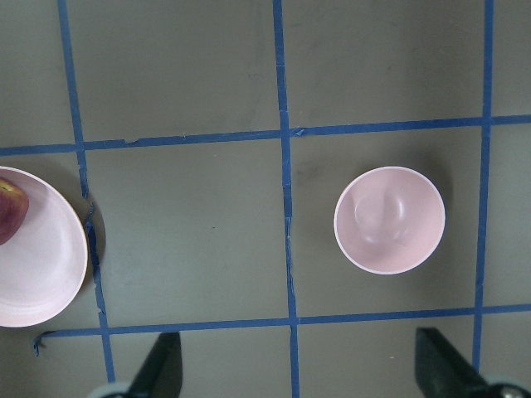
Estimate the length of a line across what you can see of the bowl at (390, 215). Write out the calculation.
Physical size ≈ 11.7 cm
Edges: (389, 167), (389, 274)
Size in the image = 274 - 167 = 107 px
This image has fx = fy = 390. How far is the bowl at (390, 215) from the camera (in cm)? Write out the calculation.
Depth = focal length · physical size / size in the image = 390 · 11.7 / 107 = 42.6 cm
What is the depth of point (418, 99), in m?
0.441
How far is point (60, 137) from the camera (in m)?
0.450
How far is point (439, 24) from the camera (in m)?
0.427
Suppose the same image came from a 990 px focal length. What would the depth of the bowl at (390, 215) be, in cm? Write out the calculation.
Depth = focal length · physical size / size in the image = 990 · 11.7 / 107 = 108.3 cm
